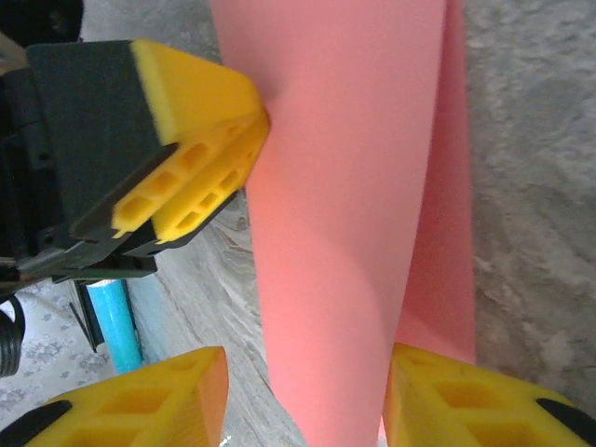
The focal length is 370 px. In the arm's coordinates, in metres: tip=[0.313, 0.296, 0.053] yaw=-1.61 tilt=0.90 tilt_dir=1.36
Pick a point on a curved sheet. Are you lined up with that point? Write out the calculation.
Curved sheet: at (354, 186)
Where the gripper would land, going straight down: (388, 314)
Error right in the picture ≈ -0.015 m
Error up in the picture ≈ 0.038 m
Picture right, in the arm's axes = (cos(yaw), sin(yaw)) = (cos(-1.61), sin(-1.61)) = (-0.039, -0.999)
Picture up, in the arm's axes = (-sin(yaw), cos(yaw)) = (0.999, -0.039)
Move = error right * picture right + error up * picture up = -0.015 * (-0.039, -0.999) + 0.038 * (0.999, -0.039) = (0.039, 0.014) m
New position = tip + move = (0.313, 0.296) + (0.039, 0.014) = (0.352, 0.310) m
Distance to move = sqrt(0.039^2 + 0.014^2) = 0.041 m
Lined up (within 0.02 m)? 0.041 >= 0.02, so no
